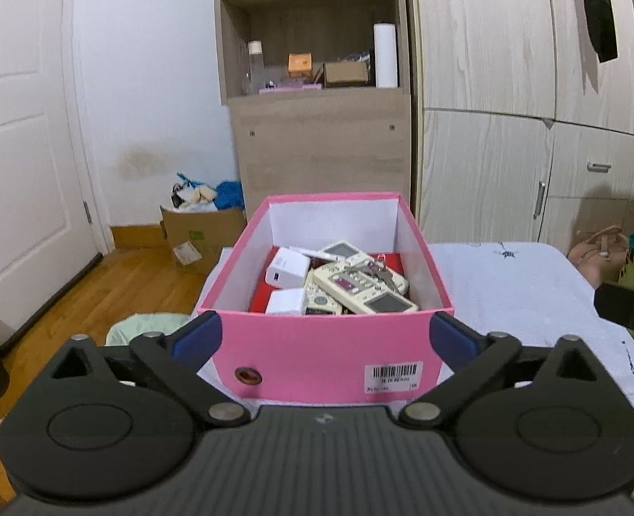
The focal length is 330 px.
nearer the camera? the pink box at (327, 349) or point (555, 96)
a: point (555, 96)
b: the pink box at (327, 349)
b
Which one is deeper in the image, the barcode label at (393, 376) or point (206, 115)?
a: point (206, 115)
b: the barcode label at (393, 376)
a
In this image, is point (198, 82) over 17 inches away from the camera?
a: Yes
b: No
a
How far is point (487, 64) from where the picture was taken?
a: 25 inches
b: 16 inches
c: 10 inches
a
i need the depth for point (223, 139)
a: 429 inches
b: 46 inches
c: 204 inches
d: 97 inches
b
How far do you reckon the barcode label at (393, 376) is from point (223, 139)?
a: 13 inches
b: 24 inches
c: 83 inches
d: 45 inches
d
